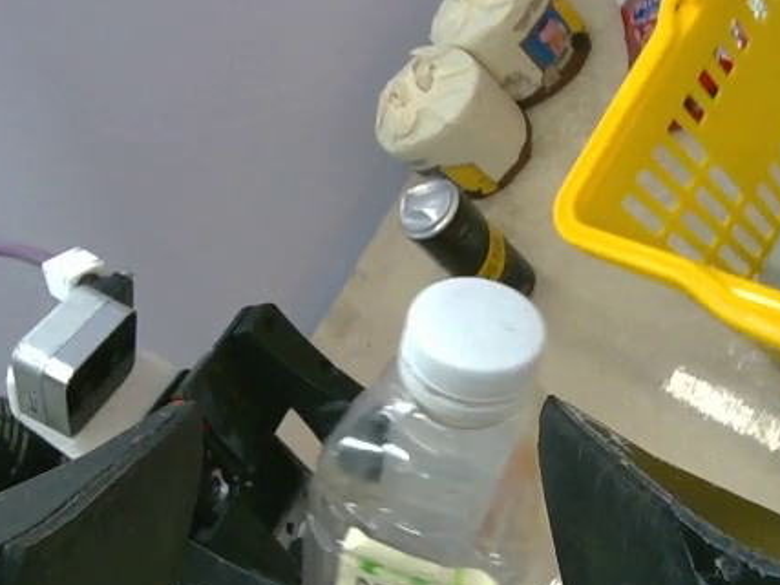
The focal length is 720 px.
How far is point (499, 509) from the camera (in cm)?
21.9
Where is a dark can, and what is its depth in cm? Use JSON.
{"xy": [441, 218], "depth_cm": 55.7}
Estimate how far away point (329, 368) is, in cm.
33.0
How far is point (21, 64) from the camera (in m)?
0.593
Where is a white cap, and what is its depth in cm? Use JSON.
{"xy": [474, 335], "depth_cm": 20.5}
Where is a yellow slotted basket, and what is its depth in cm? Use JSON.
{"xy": [706, 152], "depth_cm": 39.7}
